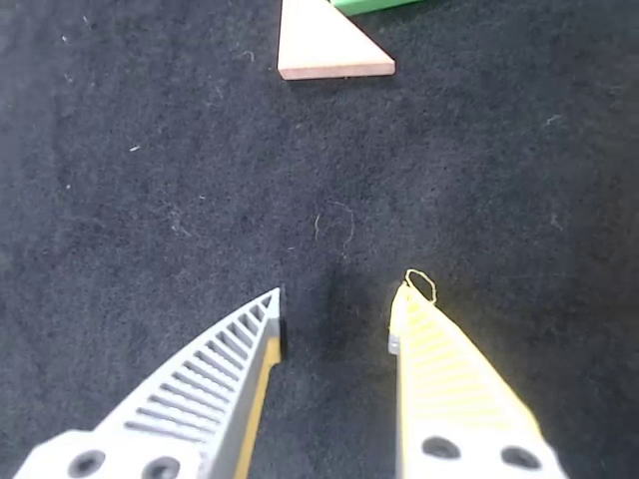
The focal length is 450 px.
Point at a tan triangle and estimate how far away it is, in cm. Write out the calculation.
Pixel: (329, 45)
Endpoints: (279, 40), (371, 40)
Size in the image = 371 - 279 = 92 px
Actual size ~ 3.0 cm
Distance = focal length * actual size / size in the image = 450 * 3.0 / 92 = 14.7 cm
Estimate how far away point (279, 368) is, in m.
0.148
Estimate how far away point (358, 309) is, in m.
0.142
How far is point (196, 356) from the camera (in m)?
0.106
